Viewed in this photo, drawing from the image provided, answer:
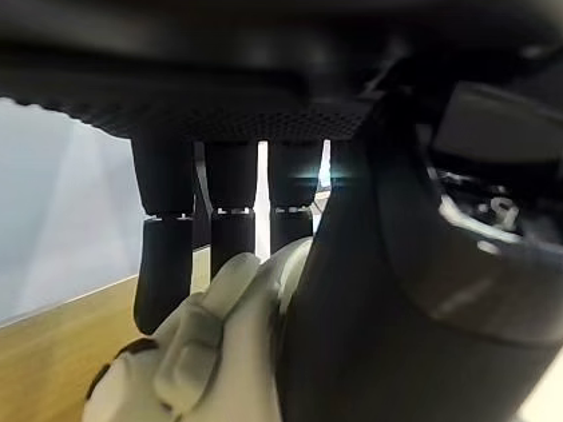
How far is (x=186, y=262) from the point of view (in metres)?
0.141

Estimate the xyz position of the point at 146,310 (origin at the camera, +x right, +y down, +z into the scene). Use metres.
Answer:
(-0.044, 0.032, 0.135)

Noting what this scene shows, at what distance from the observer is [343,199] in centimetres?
6.1

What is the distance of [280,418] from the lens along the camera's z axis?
0.240 feet

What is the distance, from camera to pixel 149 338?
3.66 inches

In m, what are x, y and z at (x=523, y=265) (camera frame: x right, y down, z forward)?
(0.028, 0.006, 0.048)

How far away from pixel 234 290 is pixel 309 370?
0.109ft

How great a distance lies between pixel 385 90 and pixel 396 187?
15 millimetres

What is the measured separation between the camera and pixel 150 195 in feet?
0.434

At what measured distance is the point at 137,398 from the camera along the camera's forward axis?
80 mm

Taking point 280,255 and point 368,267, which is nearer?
point 368,267

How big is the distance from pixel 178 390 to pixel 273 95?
0.057 m

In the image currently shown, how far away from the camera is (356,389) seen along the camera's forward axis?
0.062m

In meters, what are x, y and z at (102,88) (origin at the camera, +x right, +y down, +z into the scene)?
(-0.024, -0.017, 0.054)

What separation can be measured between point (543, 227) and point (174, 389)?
68mm

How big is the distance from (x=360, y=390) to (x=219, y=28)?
0.178ft

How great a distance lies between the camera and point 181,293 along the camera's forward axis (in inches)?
5.39

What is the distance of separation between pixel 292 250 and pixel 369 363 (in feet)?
0.134

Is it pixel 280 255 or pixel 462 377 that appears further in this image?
pixel 280 255

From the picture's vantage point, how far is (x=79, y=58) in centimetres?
5.0

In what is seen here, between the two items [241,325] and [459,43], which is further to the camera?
[241,325]
